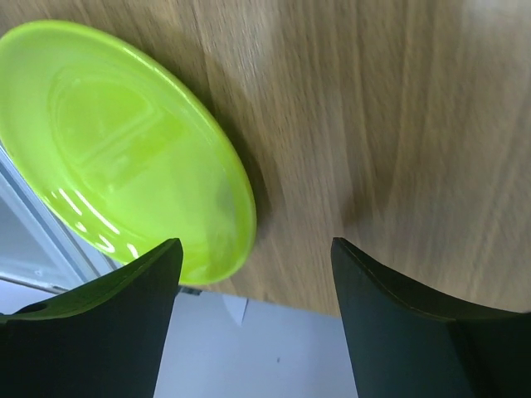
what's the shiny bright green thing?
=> a plate or shallow dish
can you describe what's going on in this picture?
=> a gripper with two dark fingers is held over a brown wood-grain surface with a shiny lime green plate on the left. part of a pale grey, frame-like object shows at the left edge, and there's a plain light grey area beyond the wood at the bottom. nothing is being held, and the rest of the wood looks bare.
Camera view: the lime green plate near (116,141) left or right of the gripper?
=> left
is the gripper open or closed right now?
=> it's open, with a clear gap between the two black fingers.
